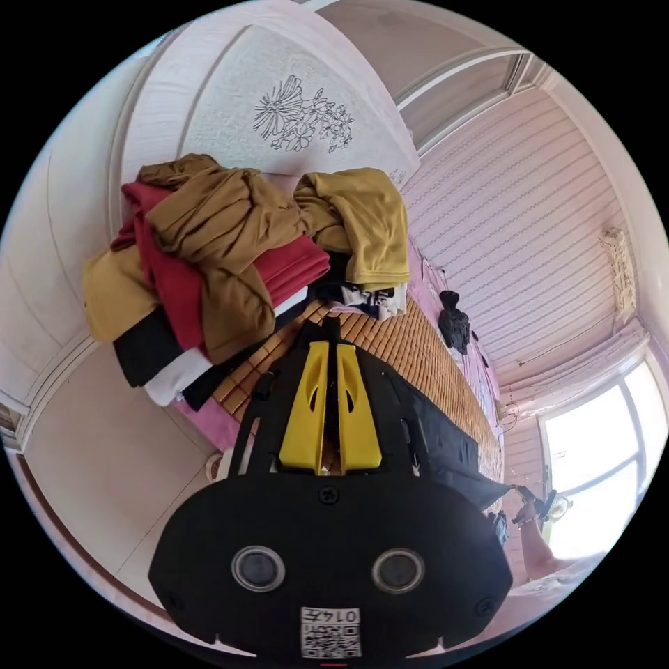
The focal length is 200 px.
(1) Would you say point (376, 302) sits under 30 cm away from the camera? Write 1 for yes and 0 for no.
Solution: 0
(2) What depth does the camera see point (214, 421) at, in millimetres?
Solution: 270
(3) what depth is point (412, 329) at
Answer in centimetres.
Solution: 81.2
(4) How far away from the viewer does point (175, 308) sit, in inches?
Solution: 6.7
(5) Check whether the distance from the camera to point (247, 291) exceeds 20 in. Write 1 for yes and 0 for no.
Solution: 0
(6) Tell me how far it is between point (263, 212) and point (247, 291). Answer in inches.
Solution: 4.0
